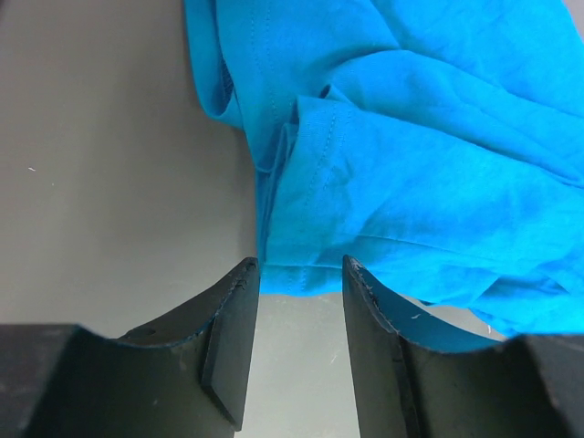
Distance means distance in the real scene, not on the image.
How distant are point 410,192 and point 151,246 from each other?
0.117m

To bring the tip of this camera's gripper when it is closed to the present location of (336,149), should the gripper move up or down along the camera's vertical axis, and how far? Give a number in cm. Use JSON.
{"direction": "up", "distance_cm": 4.6}

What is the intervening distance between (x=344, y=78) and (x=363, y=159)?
0.039 m

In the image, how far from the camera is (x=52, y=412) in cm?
3.3

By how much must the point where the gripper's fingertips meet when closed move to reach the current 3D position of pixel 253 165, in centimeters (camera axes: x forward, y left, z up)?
(1.6, 2.1, 4.4)

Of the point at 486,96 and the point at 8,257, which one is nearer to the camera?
the point at 8,257

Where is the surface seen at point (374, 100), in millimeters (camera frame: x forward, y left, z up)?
(157, -35, 53)

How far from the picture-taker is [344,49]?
0.154m

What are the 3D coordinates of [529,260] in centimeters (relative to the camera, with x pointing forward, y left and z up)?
(16.5, -10.9, -1.9)

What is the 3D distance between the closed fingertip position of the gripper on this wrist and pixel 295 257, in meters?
0.005

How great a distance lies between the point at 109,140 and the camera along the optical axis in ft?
0.475

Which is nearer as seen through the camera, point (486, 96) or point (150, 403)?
point (150, 403)

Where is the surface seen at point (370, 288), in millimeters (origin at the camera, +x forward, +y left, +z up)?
(105, -22, -20)

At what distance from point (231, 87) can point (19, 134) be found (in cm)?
8.3

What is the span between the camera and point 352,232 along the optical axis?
151mm

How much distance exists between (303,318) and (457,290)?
8.1cm

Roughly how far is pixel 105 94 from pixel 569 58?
23.1 cm

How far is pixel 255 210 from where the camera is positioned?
0.554 feet

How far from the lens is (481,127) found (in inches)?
6.35

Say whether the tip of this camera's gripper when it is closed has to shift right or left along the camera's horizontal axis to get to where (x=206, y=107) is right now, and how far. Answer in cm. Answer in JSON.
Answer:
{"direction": "left", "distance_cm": 3.7}

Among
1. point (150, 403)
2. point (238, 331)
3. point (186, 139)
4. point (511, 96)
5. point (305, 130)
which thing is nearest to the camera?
point (150, 403)

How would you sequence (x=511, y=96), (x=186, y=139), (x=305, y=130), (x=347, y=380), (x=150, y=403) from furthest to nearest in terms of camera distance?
(x=347, y=380) > (x=511, y=96) > (x=186, y=139) > (x=305, y=130) > (x=150, y=403)

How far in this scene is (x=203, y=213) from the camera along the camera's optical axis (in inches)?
6.49

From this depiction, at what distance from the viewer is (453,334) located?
2.77 inches

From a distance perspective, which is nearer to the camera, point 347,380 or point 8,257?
point 8,257

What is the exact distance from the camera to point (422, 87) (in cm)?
15.9

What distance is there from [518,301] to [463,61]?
0.125 meters
